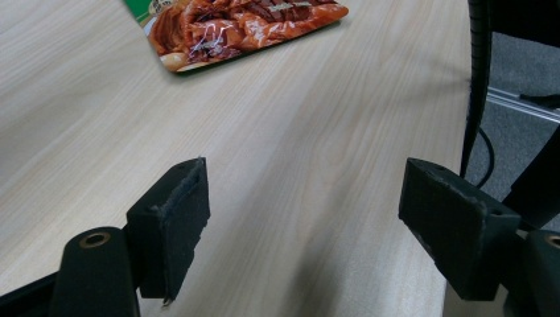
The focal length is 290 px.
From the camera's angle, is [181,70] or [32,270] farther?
[181,70]

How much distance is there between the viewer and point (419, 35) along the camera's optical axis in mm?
243

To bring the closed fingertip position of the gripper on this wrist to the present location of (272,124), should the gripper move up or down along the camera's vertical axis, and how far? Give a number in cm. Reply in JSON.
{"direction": "up", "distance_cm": 2.9}

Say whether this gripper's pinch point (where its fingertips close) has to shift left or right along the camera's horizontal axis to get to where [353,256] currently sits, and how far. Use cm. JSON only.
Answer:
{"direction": "right", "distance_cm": 2.6}

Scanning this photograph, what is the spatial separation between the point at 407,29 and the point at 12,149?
0.299 m

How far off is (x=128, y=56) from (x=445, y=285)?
0.825 feet

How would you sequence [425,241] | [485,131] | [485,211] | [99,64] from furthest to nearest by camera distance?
[485,131], [99,64], [425,241], [485,211]

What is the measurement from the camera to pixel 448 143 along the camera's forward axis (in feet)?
0.590

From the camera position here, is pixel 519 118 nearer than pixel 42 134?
No

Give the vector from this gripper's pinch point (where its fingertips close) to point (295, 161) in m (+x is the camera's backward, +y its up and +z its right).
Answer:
(-0.056, 0.006, -0.001)

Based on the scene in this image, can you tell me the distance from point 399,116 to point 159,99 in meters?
0.162

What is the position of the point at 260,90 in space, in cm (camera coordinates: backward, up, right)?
(-20.1, 4.8, -1.4)

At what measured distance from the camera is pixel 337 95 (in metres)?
0.200

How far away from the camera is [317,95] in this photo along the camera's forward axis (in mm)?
199

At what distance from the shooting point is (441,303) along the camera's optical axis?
0.130 meters

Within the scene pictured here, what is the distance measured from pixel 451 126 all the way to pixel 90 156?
0.226 meters

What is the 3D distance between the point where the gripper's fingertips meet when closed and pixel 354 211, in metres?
0.054

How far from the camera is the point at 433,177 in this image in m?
0.085

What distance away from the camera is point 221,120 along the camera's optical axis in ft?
0.606

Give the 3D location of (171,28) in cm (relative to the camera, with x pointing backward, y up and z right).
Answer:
(-22.5, 10.3, -8.6)

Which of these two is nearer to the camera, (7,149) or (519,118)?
(7,149)

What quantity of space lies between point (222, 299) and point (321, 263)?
0.048m

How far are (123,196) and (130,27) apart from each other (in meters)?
0.161

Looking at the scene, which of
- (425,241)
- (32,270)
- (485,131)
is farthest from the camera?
(485,131)

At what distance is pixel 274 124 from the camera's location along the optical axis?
0.604ft

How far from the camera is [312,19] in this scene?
0.786 ft

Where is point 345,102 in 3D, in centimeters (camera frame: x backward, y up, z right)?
(-19.7, 3.9, 4.5)
